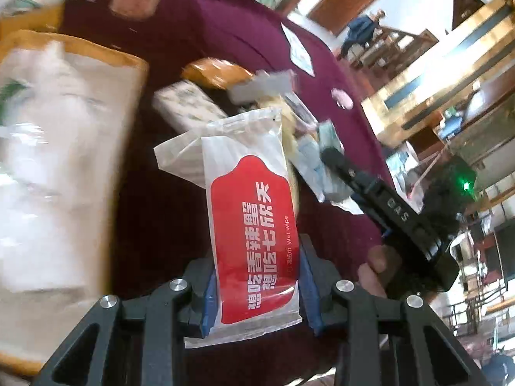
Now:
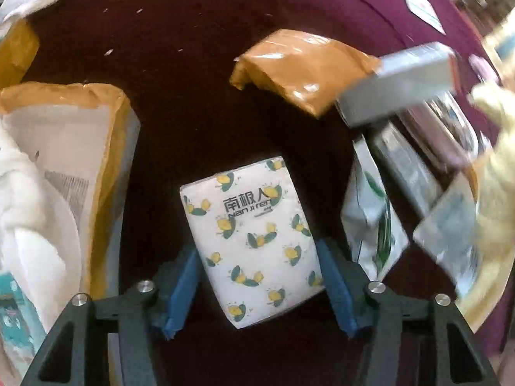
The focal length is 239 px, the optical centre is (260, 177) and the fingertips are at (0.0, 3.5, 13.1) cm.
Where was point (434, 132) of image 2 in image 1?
[288, 113]
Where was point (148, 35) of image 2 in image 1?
[135, 44]
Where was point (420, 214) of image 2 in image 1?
[291, 147]
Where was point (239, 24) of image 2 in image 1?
[185, 52]
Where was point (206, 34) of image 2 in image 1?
[167, 53]
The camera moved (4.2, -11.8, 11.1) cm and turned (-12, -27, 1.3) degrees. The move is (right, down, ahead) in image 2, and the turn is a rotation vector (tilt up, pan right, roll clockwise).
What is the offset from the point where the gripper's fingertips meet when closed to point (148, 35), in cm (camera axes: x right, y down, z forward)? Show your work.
In image 1: (135, 44)
Lens distortion: too large to triangulate
Depth by eye ≈ 14.7 cm
Right of the camera ≈ -8.7 cm
Down from the camera ≈ -11.1 cm
From the fingertips = (right, down, depth) - fingertips = (-8.7, -11.1, 14.7) - (0.0, 3.5, 13.1) = (-8.7, -14.6, 1.6) cm
Between the fingers? no
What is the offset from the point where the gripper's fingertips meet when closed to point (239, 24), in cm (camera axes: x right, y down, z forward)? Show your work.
In image 1: (185, 52)
Lens distortion: too large to triangulate
Depth by eye ≈ 16.0 cm
Right of the camera ≈ -1.6 cm
Down from the camera ≈ -12.0 cm
From the fingertips = (right, down, depth) - fingertips = (-1.6, -12.0, 16.0) - (0.0, 3.5, 13.1) = (-1.6, -15.5, 2.9) cm
Between the fingers? no
